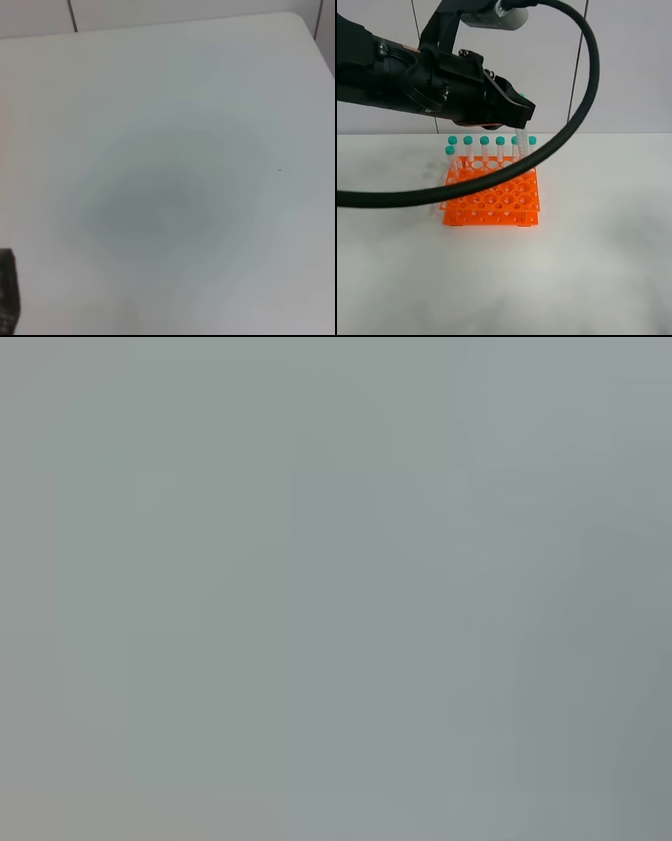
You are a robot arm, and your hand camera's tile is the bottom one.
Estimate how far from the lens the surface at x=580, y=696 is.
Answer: 469 mm
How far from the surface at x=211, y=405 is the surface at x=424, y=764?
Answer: 159 mm
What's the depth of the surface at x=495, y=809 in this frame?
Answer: 442 mm
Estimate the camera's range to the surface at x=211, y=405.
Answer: 533 mm
